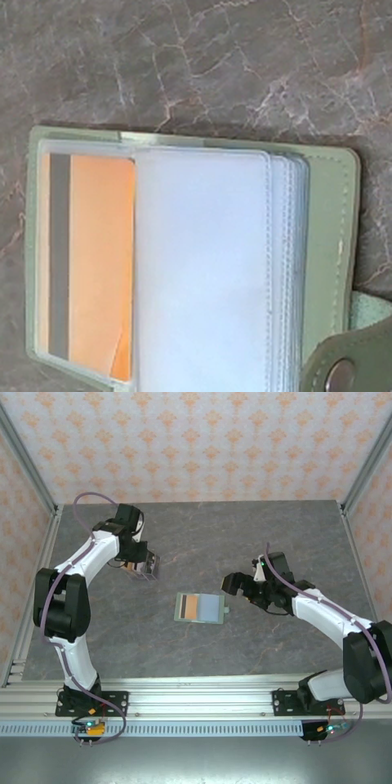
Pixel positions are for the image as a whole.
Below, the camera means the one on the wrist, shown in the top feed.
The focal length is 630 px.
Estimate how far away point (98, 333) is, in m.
0.247
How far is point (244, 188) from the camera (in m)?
0.198
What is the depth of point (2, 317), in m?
0.305
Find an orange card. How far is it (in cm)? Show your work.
Position in the image: (100, 259)
Endpoints: (85, 156), (85, 368)
Size in pixels = 368 - 156 = 212 px
True size ≈ 8.6 cm
Distance from the camera = focal length · true size / size in pixels = 630 · 8.6 / 212 = 25.6 cm
